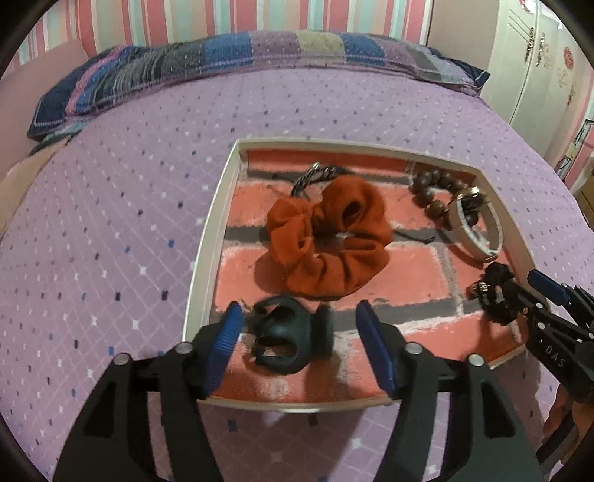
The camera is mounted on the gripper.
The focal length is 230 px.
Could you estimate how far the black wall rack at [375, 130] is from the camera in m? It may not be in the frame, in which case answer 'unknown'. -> unknown
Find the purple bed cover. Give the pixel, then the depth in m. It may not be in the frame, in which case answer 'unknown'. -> [111, 222], 0.207 metres
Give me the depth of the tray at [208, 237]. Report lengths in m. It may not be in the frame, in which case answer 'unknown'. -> The depth is 0.160 metres.
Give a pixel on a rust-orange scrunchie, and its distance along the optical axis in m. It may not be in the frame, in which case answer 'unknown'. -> [329, 241], 0.190 metres
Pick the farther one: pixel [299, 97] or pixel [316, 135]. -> Pixel [299, 97] is deeper.
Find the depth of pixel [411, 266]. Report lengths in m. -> About 0.183 metres.
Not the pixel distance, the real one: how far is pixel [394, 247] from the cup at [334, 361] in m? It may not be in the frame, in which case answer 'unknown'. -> unknown
